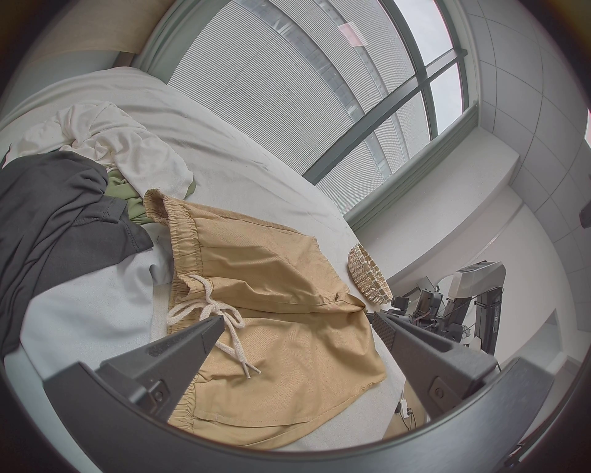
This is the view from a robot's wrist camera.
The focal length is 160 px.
### Checking: how far is point column 292, row 373 from point column 415, row 287?
[1] 2.52 m
[2] 1.15 m
1

### Am I right that point column 292, row 373 is closer to the camera than point column 415, row 287, or not?
[1] No
[2] Yes
2

### Depth reading at point column 315, row 185?
[1] 1.47 m
[2] 0.97 m
1

### is point column 350, row 217 nearer to camera compared to point column 352, row 139
[1] Yes
[2] No
2

